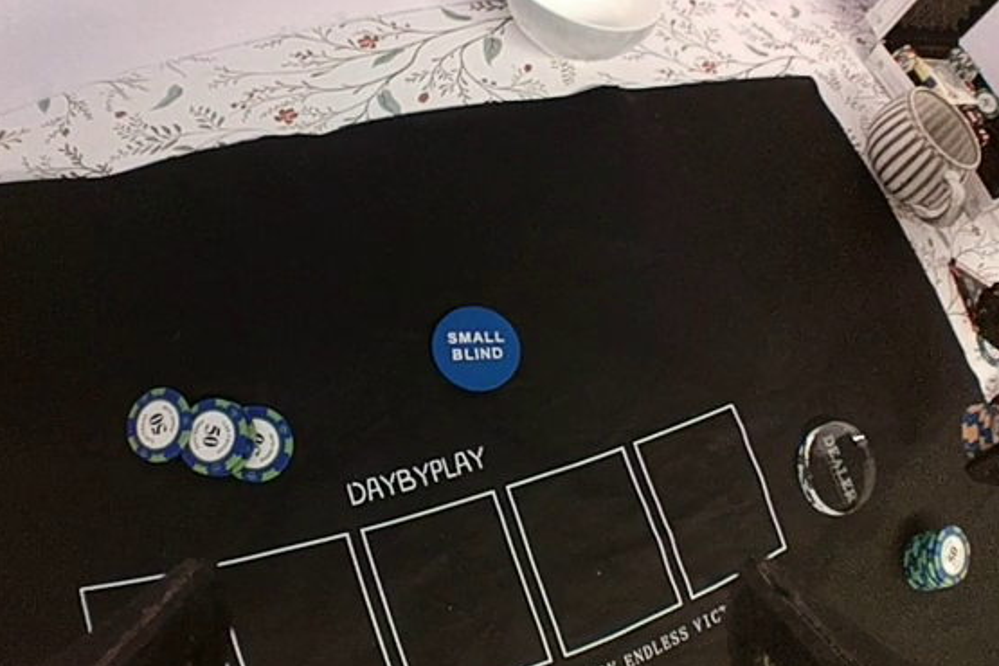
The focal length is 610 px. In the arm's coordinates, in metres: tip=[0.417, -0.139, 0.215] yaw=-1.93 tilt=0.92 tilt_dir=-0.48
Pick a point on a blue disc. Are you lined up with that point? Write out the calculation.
Blue disc: at (476, 348)
Spot straight below the gripper: (414, 583)
Gap right in the picture ≈ 0.030 m
Gap up in the picture ≈ 0.125 m
Picture right, in the arm's axes = (cos(yaw), sin(yaw)) = (cos(-1.93), sin(-1.93)) = (-0.352, -0.936)
Picture up, in the arm's axes = (-sin(yaw), cos(yaw)) = (0.936, -0.352)
Move = gap right × picture right + gap up × picture up = 0.030 × (-0.352, -0.936) + 0.125 × (0.936, -0.352) = (0.106, -0.072) m
New position = tip + move = (0.417, -0.139) + (0.106, -0.072) = (0.523, -0.211) m
Distance to move = √(0.106² + (-0.072)²) = 0.128 m
Lined up (within 0.02 m)? 0.128 ≥ 0.02, so no
